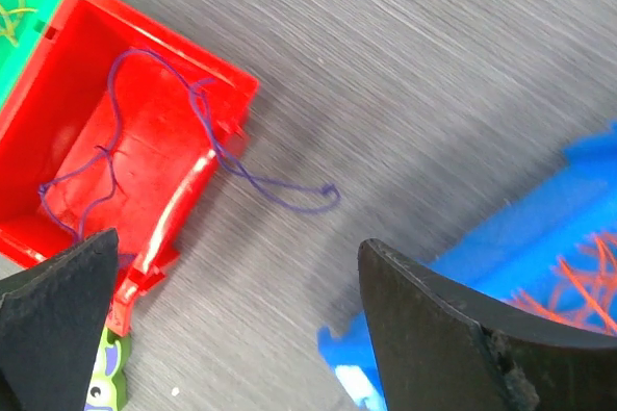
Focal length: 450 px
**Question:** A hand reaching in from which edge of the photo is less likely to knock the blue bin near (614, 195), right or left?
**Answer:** left

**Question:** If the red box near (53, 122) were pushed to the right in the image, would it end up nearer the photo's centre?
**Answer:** yes

